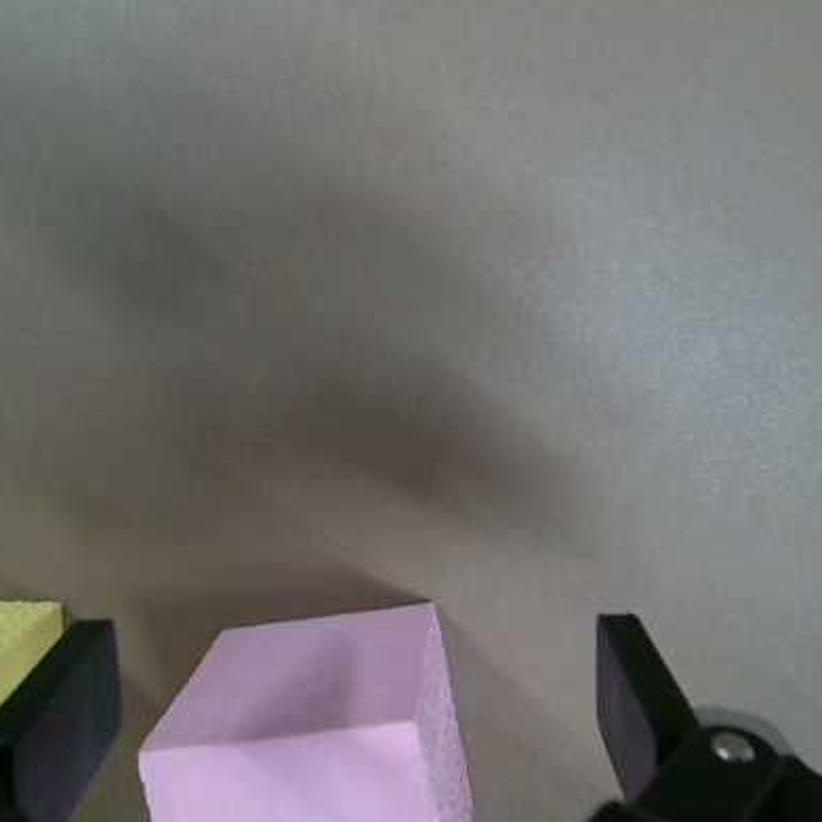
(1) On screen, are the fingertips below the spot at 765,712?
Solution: No.
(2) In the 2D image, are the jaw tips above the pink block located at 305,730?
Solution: Yes.
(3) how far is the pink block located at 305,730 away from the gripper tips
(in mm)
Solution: Estimated at 28mm.
